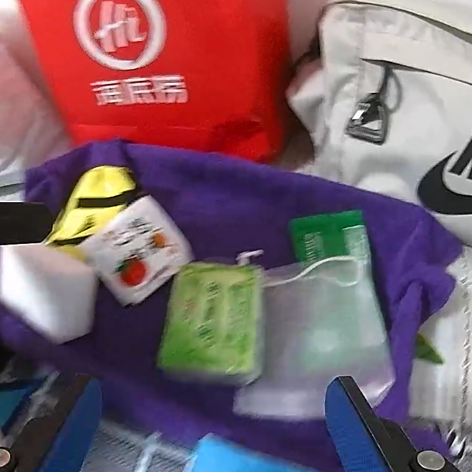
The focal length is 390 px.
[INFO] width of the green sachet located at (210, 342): 2.2 inches
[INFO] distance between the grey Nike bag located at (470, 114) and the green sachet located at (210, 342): 9.3 inches
